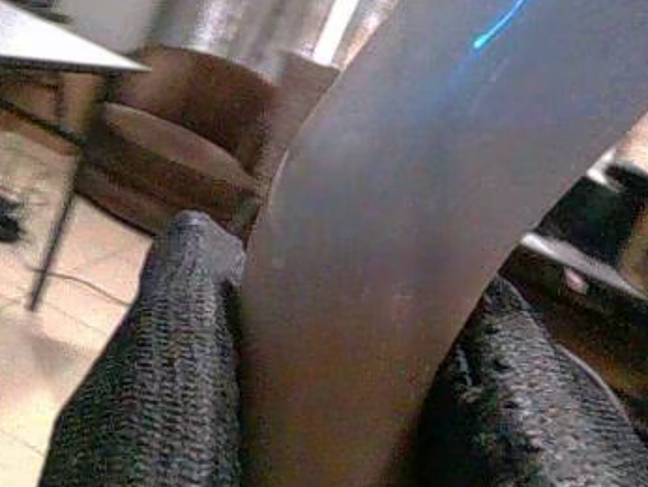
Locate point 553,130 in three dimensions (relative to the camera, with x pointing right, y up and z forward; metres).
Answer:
(0.019, 0.010, 0.066)

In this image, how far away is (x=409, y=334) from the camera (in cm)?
6.8

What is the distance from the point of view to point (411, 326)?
6.8 cm

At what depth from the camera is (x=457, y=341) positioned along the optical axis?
0.241 feet

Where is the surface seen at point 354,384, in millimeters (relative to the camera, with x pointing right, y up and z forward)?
(3, -13, 69)

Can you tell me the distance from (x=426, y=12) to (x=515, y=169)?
1.6 centimetres

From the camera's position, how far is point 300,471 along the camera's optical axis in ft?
0.239

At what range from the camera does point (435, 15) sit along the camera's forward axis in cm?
6.7

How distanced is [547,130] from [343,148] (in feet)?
0.056

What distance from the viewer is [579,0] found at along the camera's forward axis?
64 millimetres

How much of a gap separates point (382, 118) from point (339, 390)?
0.024 metres

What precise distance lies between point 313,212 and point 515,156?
18 mm

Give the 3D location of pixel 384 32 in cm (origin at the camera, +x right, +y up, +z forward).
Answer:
(0.6, 2.0, 7.1)

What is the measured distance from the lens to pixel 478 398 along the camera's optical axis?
6.8cm

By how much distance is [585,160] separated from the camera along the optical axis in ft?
0.224

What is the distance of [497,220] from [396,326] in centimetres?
1.3

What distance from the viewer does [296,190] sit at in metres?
0.070
